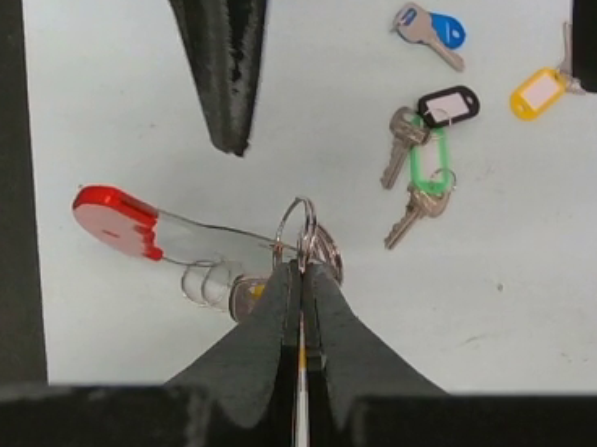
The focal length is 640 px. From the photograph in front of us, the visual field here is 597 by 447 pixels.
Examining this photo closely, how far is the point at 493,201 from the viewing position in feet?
1.254

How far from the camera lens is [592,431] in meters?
0.033

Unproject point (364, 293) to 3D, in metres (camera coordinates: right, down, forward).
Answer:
(0.035, 0.038, 0.343)

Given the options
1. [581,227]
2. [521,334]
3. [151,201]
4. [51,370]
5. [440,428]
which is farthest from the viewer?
[581,227]

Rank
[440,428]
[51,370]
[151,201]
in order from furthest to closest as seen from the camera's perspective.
[151,201], [51,370], [440,428]

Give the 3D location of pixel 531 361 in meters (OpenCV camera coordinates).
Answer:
(0.136, 0.081, 0.370)

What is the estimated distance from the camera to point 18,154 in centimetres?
30.3

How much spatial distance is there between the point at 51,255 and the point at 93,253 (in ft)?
0.061

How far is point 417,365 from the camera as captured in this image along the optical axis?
0.346m

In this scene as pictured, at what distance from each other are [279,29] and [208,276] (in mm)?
145

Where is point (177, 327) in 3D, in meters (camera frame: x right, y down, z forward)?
(-0.058, 0.050, 0.308)

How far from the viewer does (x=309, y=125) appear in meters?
0.351

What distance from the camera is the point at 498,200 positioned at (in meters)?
0.383

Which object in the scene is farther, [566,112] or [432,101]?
[566,112]

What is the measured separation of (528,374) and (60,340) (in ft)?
0.838

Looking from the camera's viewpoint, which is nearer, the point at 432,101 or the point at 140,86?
the point at 140,86

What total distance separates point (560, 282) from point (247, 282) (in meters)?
0.200

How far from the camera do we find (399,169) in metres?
0.362

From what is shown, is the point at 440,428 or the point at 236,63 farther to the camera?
the point at 236,63

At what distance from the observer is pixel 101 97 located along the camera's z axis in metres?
0.316

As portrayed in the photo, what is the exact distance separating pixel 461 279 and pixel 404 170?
2.77 inches

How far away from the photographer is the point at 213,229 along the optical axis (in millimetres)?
322

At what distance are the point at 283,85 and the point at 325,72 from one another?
0.028 m
